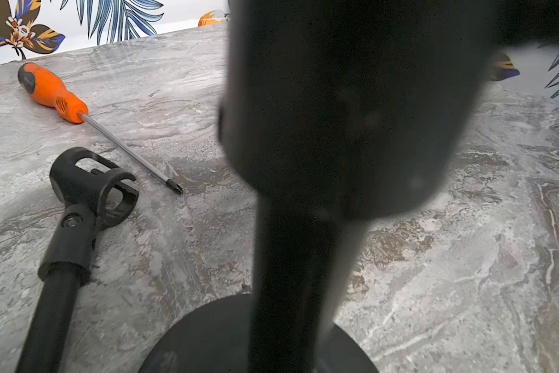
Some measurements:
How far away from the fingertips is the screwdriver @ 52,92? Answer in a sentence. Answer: The distance separating the screwdriver @ 52,92 from the fingertips is 31.2 centimeters.
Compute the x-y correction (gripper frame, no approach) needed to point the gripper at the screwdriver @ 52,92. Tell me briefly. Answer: You'd move 18.3 centimeters to the left and 4.0 centimeters up.
